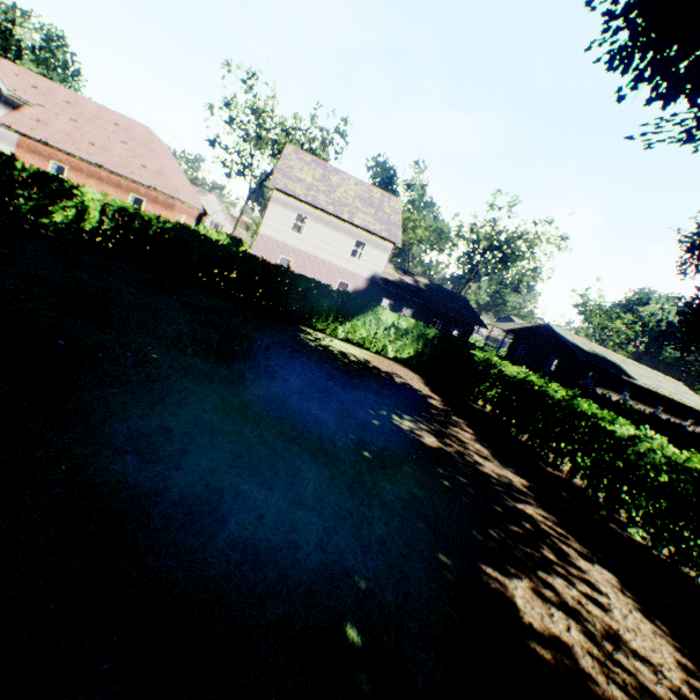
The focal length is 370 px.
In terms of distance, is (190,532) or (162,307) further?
(162,307)

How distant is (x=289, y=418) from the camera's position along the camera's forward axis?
718 centimetres

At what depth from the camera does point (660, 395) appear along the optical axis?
40.0 metres

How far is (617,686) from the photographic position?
4.09m

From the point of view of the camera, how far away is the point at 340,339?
18285 millimetres

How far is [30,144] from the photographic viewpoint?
77.7ft

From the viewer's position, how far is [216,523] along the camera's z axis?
394 cm

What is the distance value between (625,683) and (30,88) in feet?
131

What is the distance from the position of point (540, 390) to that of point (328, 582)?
1048 centimetres

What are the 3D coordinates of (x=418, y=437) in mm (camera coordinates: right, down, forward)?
(1659, 2135, 9097)

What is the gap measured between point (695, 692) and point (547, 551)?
2.08 metres

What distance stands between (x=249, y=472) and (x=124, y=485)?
1.52 m

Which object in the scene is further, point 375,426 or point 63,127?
point 63,127

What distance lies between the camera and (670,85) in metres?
6.12

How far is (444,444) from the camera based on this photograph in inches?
370

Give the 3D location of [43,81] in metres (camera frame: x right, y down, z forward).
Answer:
(-22.61, -19.80, 26.59)

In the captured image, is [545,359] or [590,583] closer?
[590,583]

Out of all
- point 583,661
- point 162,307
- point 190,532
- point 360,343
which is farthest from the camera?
point 360,343

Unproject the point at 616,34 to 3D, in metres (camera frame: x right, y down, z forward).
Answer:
(4.30, -5.11, 5.96)

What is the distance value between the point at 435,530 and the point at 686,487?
242 inches

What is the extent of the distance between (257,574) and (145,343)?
597 centimetres

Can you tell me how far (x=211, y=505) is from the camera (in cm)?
416

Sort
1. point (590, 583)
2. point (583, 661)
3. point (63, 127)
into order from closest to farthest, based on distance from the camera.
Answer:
point (583, 661), point (590, 583), point (63, 127)
